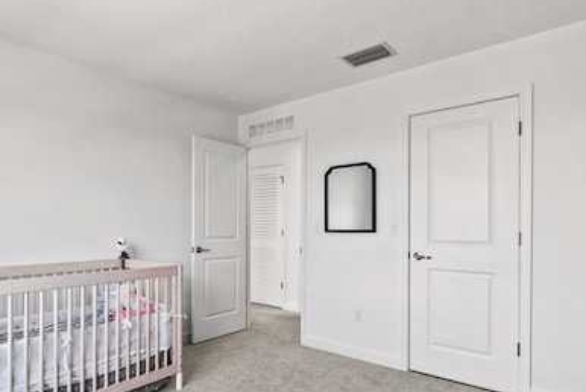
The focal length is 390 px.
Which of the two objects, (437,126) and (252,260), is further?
(252,260)

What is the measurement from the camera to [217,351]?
10.5 feet

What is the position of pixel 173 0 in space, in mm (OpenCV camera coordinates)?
(-639, -1009, 2075)

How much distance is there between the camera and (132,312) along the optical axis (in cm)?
223

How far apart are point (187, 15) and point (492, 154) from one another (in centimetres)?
210

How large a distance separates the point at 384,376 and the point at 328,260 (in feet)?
3.37

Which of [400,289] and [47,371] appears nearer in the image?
[47,371]

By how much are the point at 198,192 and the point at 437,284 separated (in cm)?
215

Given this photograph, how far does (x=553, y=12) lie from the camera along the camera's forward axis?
2.44 meters

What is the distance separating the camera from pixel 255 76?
3155 mm

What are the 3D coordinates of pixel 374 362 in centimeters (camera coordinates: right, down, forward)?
(63, 134, 309)

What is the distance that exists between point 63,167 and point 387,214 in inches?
96.7

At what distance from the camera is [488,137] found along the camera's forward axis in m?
2.80

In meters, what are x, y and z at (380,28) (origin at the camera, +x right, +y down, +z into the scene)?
(0.49, -0.97, 2.50)

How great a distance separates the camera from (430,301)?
2.92 m

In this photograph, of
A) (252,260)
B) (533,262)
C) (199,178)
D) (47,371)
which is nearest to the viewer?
(47,371)

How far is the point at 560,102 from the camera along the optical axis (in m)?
2.58

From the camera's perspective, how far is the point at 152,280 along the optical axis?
7.71 ft

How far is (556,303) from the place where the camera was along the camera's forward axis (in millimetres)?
2493

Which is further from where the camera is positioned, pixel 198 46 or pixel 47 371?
pixel 198 46

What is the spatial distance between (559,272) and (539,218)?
13.3 inches

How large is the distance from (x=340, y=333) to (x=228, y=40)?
2.44 m

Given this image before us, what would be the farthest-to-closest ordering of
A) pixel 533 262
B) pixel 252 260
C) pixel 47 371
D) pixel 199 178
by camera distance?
1. pixel 252 260
2. pixel 199 178
3. pixel 533 262
4. pixel 47 371
